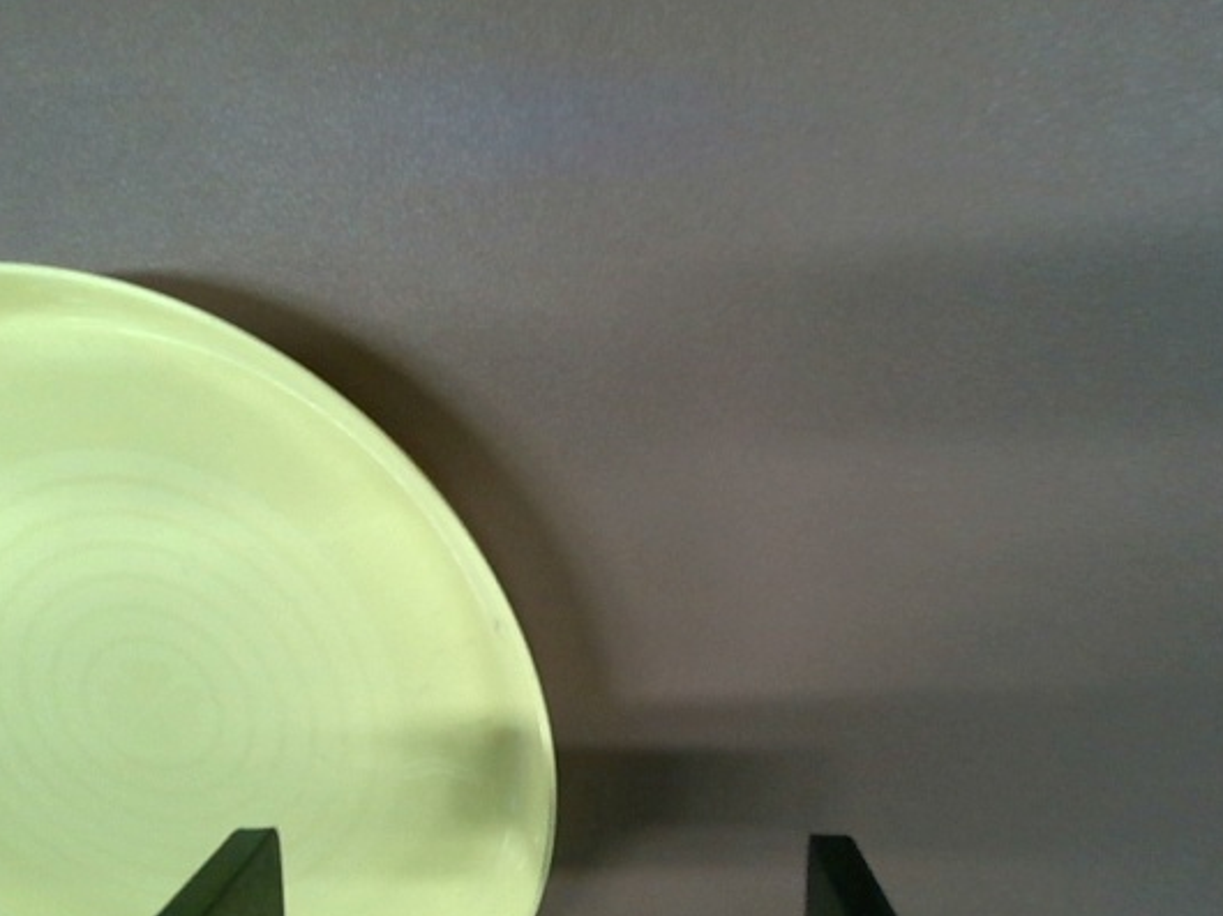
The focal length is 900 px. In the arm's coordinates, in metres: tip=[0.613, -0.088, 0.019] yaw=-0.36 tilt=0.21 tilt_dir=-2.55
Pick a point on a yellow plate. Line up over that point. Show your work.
Yellow plate: at (178, 610)
Going straight down, the gripper lands at: (560, 834)
Offset right in the image ≈ -0.078 m
Offset up in the image ≈ 0.039 m
Image right, in the arm's axes = (cos(yaw), sin(yaw)) = (cos(-0.36), sin(-0.36)) = (0.936, -0.352)
Image up, in the arm's axes = (-sin(yaw), cos(yaw)) = (0.352, 0.936)
Move = offset right × image right + offset up × image up = -0.078 × (0.936, -0.352) + 0.039 × (0.352, 0.936) = (-0.059, 0.064) m
Goal = tip + move = (0.613, -0.088) + (-0.059, 0.064) = (0.554, -0.024) m
Length of the move = √((-0.059)² + 0.064²) = 0.087 m
Lined up before the move (within 0.02 m)? 0.087 ≥ 0.02, so no
